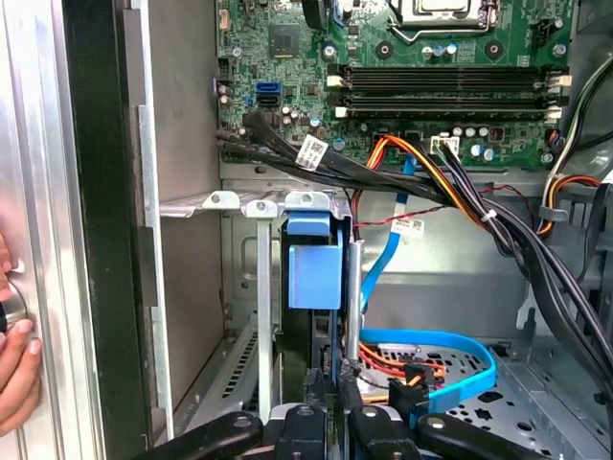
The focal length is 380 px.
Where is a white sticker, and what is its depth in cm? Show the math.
Location: (311, 152)
Endpoints: (304, 167), (317, 139)
Apparent span = sqrt((317 - 304)^2 + (167 - 139)^2) = 31 px
Actual span ≈ 1.8 cm
Depth = focal length * actual span / apparent span = 380 * 1.8 / 31 = 22.1 cm
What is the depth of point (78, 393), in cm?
35.6
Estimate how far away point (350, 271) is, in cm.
16.3
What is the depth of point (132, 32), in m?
0.130
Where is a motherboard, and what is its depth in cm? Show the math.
Location: (465, 74)
Endpoints: (216, 84), (569, 84)
Apparent span = 569 - 216 = 353 px
Actual span ≈ 23.7 cm
Depth = focal length * actual span / apparent span = 380 * 23.7 / 353 = 25.5 cm
